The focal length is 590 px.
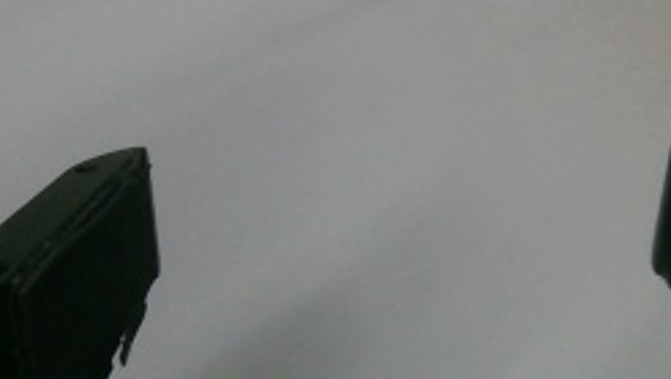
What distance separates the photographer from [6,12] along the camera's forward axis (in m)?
0.204

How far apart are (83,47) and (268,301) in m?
0.112

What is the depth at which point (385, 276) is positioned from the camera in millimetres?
159

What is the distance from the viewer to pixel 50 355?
68 mm

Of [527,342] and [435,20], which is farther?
[435,20]

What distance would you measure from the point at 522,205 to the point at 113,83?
5.27 inches

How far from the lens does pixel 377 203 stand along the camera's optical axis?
0.172 metres

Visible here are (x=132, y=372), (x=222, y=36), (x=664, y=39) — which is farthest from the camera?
(x=664, y=39)

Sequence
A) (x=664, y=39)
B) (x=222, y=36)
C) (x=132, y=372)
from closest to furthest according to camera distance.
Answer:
(x=132, y=372)
(x=222, y=36)
(x=664, y=39)

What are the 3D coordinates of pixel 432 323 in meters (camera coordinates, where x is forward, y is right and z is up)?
(0.153, 0.025, -0.034)

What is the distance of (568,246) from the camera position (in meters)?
0.169

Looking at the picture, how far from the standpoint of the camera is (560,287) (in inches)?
6.37

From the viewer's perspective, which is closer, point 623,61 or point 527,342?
point 527,342

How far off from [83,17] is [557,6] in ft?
0.598

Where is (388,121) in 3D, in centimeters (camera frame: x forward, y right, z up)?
(19.0, 1.7, 2.2)

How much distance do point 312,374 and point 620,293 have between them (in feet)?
0.283

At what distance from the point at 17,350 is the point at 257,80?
0.468 feet

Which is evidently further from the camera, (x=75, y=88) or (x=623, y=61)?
(x=623, y=61)

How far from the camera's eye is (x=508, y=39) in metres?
0.219

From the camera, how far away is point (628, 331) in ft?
0.512

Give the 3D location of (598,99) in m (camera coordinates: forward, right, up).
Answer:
(0.205, 0.092, 0.032)

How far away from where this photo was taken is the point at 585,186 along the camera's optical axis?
182 millimetres

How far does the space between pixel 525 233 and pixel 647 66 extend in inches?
3.84
